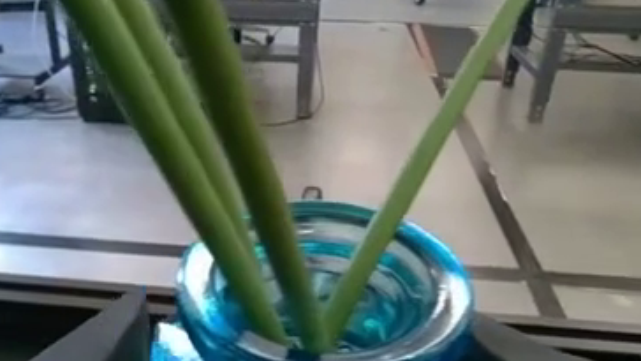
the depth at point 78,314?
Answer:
10.2 in
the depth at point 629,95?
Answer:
145.5 in
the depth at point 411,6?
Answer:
204.9 in
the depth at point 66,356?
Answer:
2.8 in
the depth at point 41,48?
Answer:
150.4 in
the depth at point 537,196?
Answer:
98.3 in
